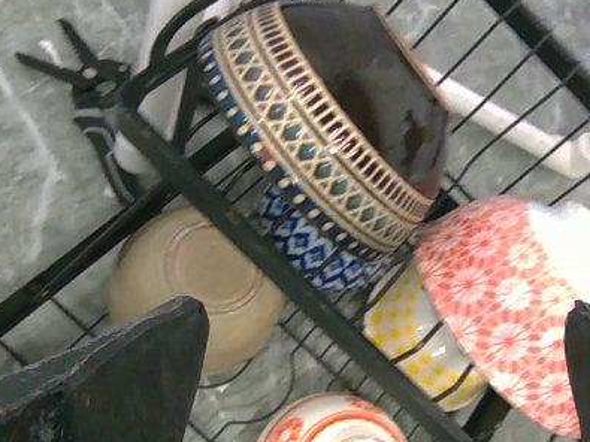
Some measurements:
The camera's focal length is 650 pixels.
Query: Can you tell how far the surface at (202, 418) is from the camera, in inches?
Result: I'd estimate 17.9 in.
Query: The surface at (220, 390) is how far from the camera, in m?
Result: Close to 0.464 m.
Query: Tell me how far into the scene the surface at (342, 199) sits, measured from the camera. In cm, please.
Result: 22.2 cm or so.
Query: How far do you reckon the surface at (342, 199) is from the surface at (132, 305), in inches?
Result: 8.8 in or so.
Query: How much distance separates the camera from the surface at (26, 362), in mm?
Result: 418 mm, roughly.
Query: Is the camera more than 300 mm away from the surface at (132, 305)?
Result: Yes
